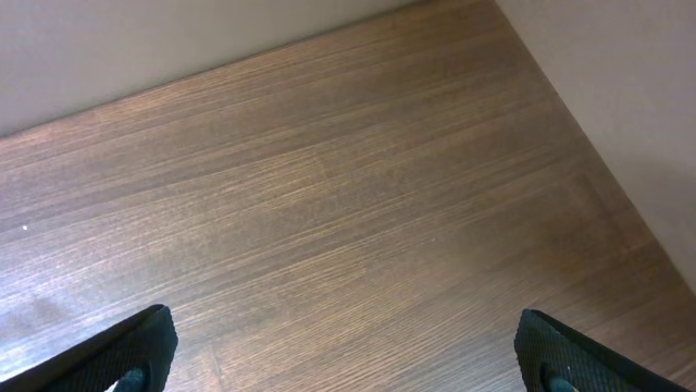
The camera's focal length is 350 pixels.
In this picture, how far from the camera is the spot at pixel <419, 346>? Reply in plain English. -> Approximately 345 millimeters.
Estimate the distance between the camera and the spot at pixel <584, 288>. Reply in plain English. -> The depth is 377 millimeters.
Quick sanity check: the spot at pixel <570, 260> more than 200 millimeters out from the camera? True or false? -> true
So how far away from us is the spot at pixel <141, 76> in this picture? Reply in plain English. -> The depth is 388 millimeters.
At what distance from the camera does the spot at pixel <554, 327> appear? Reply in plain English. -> The camera is 80 millimeters from the spot at pixel <554, 327>.
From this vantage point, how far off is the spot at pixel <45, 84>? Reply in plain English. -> 344 millimeters or so.
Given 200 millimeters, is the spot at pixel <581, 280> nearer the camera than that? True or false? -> false
